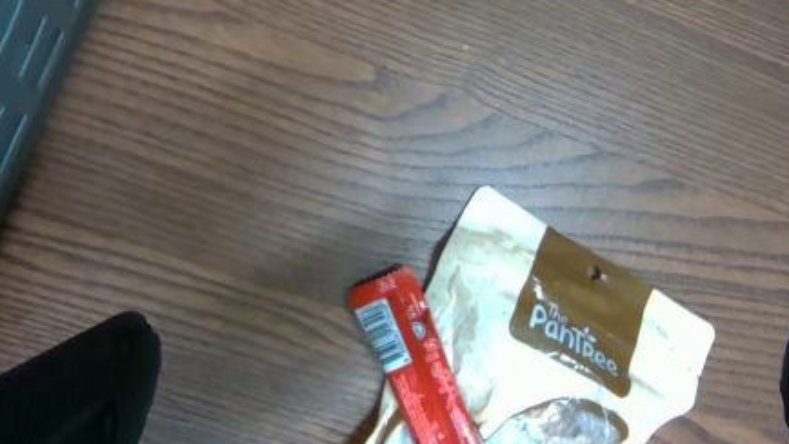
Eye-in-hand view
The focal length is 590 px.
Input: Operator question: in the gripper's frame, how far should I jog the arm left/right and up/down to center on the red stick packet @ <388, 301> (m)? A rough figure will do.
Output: 0.03 left; 0.12 down
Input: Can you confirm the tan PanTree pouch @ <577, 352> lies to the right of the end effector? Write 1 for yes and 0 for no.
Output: 1
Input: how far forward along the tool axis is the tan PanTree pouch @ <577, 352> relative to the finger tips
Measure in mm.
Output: 141
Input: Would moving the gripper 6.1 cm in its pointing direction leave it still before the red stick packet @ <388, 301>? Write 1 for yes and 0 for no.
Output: 1
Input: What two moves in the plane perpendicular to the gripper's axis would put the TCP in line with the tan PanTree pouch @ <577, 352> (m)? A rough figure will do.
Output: 0.06 right; 0.15 down
